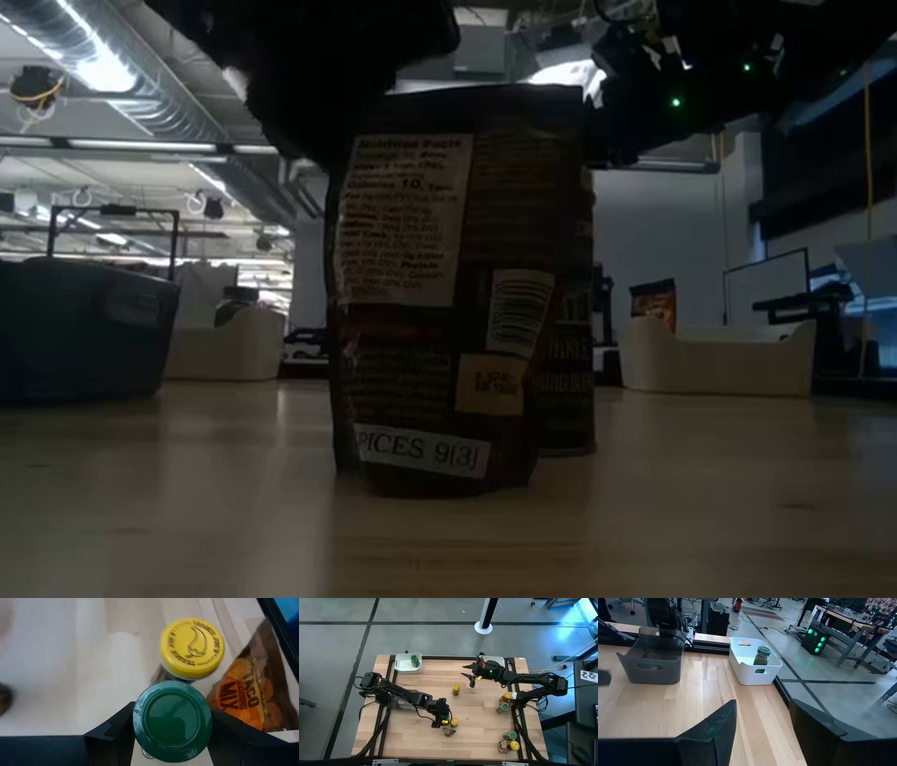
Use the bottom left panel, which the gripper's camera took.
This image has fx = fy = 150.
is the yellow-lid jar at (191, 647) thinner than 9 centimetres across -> yep
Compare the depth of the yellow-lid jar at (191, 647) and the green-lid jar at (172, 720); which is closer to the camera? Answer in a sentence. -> Weighing the yellow-lid jar at (191, 647) against the green-lid jar at (172, 720) for camera distance, the nearer is the green-lid jar.
